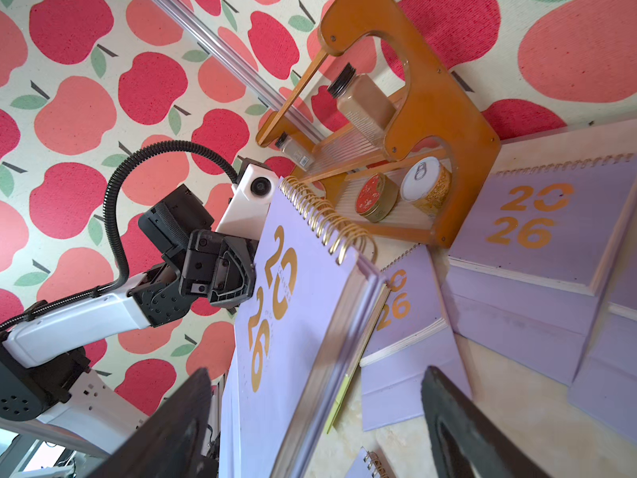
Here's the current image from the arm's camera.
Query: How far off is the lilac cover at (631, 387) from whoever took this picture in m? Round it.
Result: 0.19 m
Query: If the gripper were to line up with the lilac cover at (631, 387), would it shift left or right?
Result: right
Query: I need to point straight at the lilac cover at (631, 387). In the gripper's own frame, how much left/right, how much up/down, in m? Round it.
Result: right: 0.22 m; down: 0.09 m
